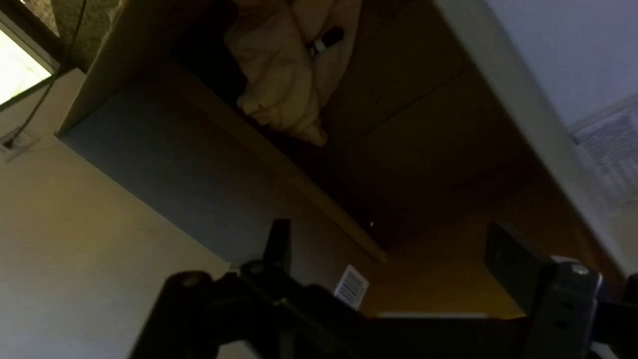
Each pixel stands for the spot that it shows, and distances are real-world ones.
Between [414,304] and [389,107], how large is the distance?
0.293 meters

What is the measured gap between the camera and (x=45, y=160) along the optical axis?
1.138m

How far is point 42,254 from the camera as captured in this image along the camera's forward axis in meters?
1.073

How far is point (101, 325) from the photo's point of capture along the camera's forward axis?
3.677ft

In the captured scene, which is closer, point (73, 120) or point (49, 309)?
point (73, 120)

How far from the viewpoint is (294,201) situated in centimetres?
56.1

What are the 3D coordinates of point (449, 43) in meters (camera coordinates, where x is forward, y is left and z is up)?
(0.476, -0.168, 0.179)

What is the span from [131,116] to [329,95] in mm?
273

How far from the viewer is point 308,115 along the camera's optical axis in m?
0.538

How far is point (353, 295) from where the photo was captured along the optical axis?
1.964 feet

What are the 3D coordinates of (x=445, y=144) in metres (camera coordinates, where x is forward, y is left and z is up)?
(0.578, -0.197, 0.059)

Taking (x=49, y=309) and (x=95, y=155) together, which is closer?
(x=95, y=155)

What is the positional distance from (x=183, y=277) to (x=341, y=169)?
570mm

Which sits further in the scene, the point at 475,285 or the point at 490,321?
the point at 475,285

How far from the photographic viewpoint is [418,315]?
0.496 meters

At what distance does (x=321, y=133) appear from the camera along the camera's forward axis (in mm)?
586

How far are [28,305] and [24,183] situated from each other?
1.161 feet

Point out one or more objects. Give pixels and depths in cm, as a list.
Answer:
- box (170, 164): 44.1 cm
- cloth (284, 64): 48.1 cm
- barcode label (351, 287): 59.9 cm
